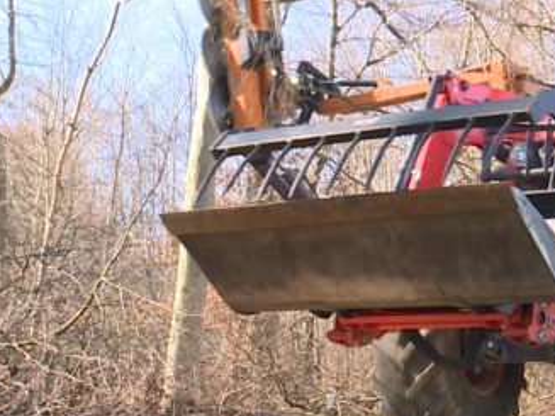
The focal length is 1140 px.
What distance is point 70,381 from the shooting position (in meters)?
8.05

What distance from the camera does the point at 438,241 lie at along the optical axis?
512 centimetres

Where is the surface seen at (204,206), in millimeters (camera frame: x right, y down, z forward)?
(-420, -6, 7101)

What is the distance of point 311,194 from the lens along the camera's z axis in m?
5.94

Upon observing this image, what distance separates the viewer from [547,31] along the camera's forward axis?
911cm

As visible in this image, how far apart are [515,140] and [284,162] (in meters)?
1.25

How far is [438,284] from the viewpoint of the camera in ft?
17.3

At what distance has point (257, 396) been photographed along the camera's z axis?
8.36m

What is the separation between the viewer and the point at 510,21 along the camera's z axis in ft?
30.1

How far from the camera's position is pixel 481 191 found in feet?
15.7

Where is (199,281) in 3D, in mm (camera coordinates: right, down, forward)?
(-529, 518, 8278)

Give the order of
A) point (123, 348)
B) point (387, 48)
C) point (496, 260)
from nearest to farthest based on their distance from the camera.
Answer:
point (496, 260), point (123, 348), point (387, 48)

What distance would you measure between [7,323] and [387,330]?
3.20 meters

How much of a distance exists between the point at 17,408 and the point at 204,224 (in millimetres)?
2745

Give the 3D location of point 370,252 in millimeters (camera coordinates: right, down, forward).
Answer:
(436, 206, 5372)

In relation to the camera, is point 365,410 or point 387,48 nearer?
point 365,410

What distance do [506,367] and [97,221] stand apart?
512 centimetres

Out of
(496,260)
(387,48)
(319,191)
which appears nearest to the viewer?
(496,260)

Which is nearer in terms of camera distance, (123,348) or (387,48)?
(123,348)

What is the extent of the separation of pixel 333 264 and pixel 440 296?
21.8 inches

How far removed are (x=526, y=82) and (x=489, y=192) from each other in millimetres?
1273

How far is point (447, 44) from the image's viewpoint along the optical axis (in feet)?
37.0

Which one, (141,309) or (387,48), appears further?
(387,48)
